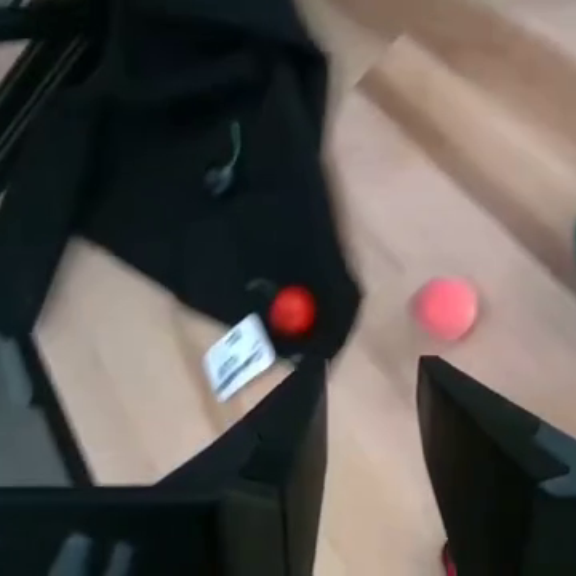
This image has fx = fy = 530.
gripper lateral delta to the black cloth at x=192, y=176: Left 10.3 centimeters.
